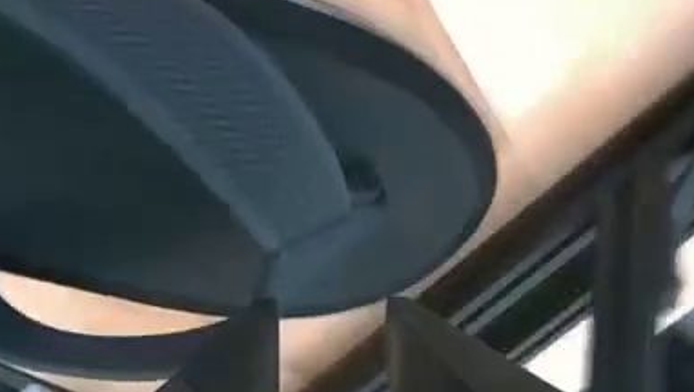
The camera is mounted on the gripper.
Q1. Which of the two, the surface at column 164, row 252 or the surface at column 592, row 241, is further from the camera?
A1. surface at column 592, row 241

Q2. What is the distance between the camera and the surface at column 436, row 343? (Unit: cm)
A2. 8.6

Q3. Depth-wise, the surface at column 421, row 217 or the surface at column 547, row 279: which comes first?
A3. surface at column 421, row 217

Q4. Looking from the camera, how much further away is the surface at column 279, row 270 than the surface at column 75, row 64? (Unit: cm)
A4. 6.9

